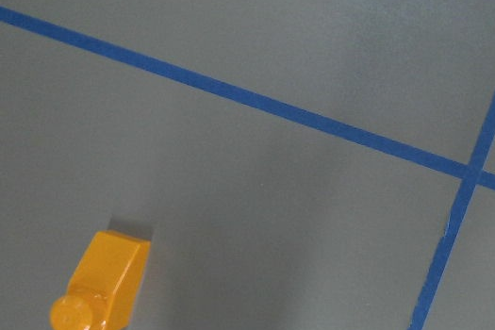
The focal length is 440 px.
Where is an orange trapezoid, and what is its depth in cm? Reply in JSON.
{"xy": [99, 288], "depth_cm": 27.5}
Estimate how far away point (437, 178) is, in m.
0.298
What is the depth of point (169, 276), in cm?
30.7
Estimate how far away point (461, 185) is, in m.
0.298
